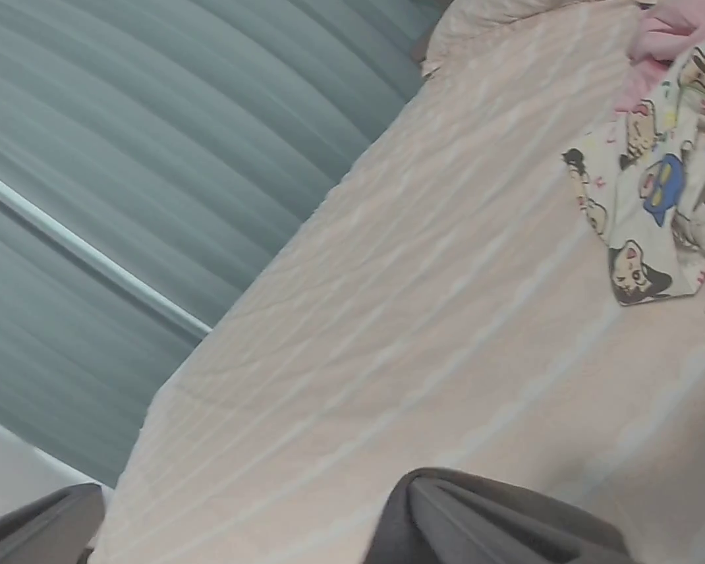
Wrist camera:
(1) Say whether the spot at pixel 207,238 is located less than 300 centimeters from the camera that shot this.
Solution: yes
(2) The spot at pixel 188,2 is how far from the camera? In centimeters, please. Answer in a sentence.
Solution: The estimated depth of the spot at pixel 188,2 from the camera is 95.0 centimeters.
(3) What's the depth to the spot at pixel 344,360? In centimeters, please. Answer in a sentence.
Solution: The spot at pixel 344,360 is at a depth of 44.1 centimeters.
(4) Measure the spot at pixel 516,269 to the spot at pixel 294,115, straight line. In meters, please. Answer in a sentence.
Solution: Measured in 3D, the distance from the spot at pixel 516,269 to the spot at pixel 294,115 is 1.124 meters.
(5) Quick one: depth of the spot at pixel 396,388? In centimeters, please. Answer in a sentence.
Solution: The spot at pixel 396,388 is at a depth of 34.6 centimeters.
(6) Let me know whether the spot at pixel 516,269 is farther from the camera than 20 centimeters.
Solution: yes
